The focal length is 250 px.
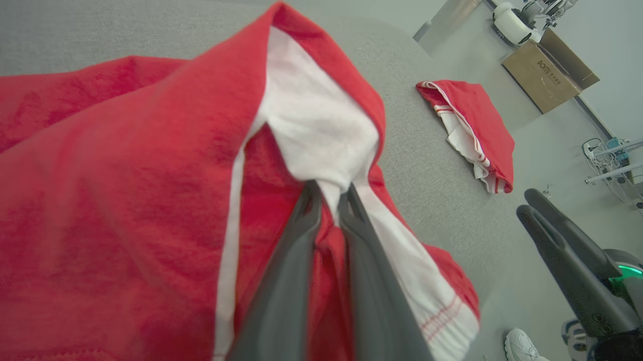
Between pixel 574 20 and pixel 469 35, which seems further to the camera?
pixel 574 20

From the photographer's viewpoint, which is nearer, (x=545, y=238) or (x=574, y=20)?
(x=545, y=238)

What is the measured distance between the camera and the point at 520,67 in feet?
6.09

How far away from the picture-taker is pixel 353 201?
0.09 metres

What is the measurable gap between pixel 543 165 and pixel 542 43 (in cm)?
103.3

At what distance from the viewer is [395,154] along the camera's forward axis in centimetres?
29.1

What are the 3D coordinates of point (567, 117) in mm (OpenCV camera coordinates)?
(2227, -489, 2116)

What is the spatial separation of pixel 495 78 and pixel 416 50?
1716mm

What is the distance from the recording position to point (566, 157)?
1.67m

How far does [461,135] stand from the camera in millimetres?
368

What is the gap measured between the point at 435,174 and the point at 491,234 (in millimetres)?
123

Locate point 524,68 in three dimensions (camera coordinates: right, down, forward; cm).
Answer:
(157.5, -79.9, 183.8)

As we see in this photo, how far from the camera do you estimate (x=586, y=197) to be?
154.6 cm

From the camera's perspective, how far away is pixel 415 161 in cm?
30.4

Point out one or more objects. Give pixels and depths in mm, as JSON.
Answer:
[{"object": "cardboard box", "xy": [547, 74], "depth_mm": 1729}, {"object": "white shoe", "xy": [523, 346], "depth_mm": 678}]

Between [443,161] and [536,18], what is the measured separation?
323.3 cm

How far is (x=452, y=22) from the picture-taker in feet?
6.39

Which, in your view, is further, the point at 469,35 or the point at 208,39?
the point at 469,35
